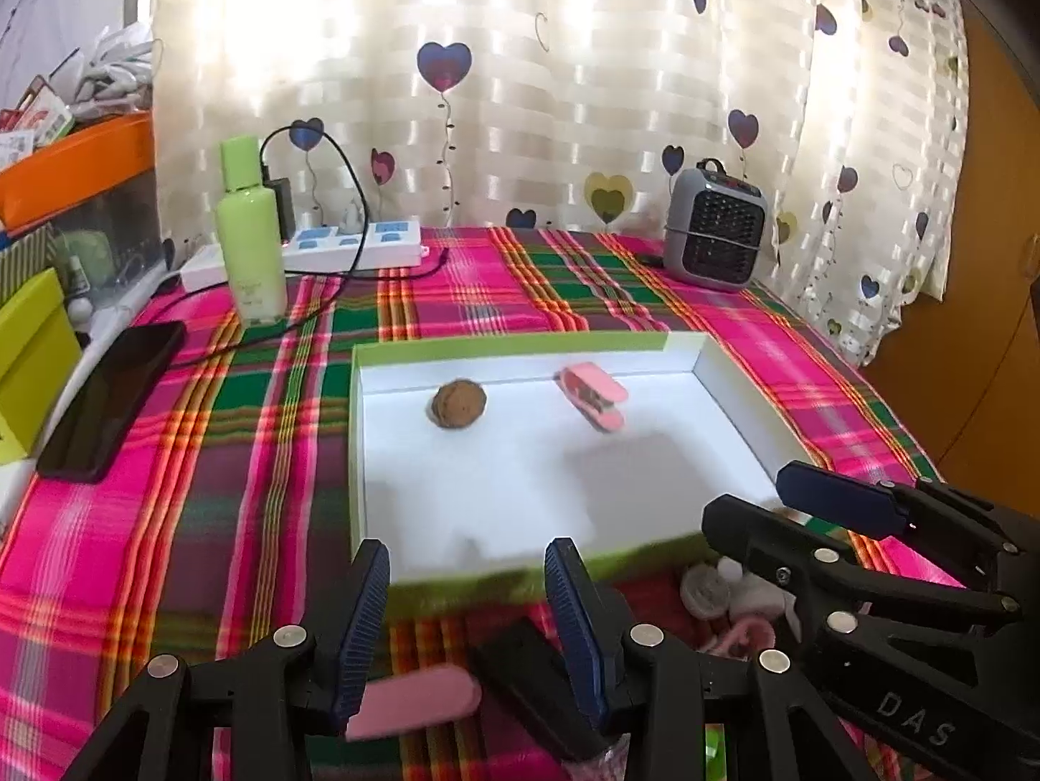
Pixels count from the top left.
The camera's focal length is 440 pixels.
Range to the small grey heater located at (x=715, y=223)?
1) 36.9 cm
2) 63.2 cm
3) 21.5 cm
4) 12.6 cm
1
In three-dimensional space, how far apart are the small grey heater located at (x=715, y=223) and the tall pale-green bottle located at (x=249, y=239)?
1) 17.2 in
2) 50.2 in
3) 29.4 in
1
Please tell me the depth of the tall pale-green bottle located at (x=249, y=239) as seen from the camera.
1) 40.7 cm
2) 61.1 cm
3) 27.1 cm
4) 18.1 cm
3
